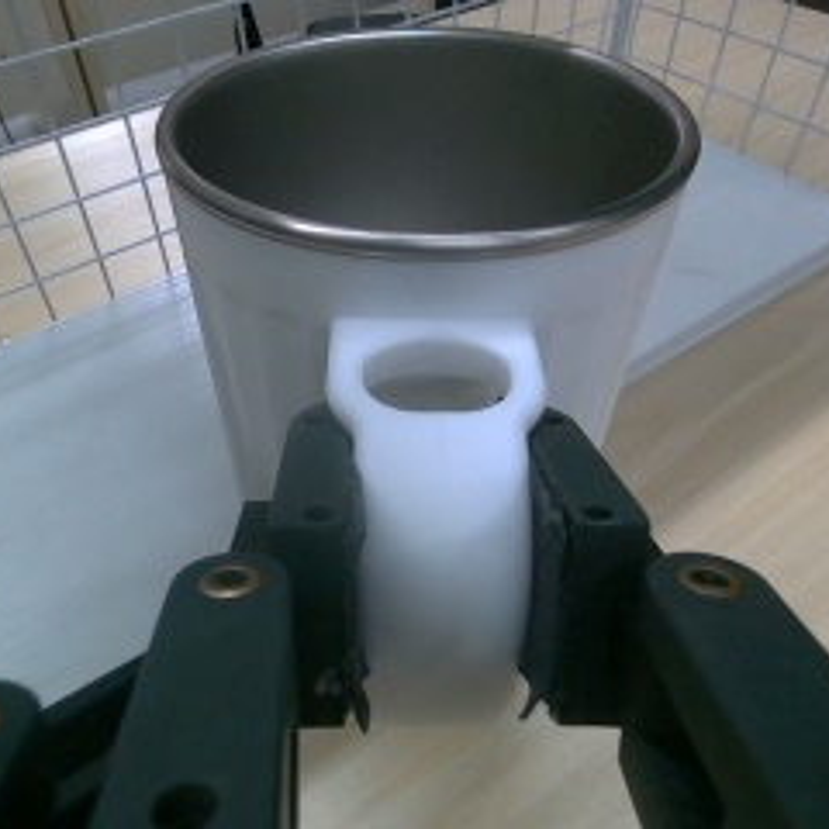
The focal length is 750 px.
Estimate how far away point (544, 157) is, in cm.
17.7
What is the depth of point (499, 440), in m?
0.09
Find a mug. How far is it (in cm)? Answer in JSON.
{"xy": [430, 177], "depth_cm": 19.2}
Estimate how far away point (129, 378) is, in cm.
27.2
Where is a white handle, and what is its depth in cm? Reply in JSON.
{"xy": [433, 385], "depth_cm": 11.1}
